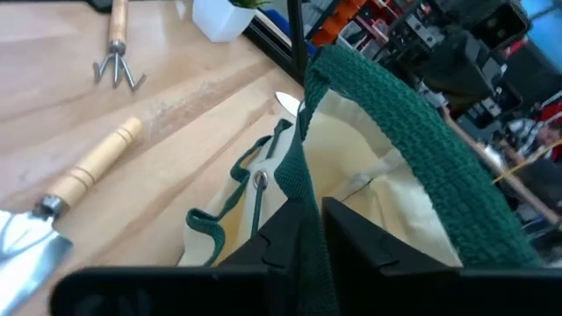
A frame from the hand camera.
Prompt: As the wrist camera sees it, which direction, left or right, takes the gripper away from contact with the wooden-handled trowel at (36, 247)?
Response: right

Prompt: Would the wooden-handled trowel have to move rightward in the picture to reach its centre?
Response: yes

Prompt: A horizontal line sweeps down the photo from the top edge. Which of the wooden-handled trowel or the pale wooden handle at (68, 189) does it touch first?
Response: the pale wooden handle

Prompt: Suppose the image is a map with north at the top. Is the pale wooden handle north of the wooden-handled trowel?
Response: yes

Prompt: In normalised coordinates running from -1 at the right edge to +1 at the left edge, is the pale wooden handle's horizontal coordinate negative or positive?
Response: positive

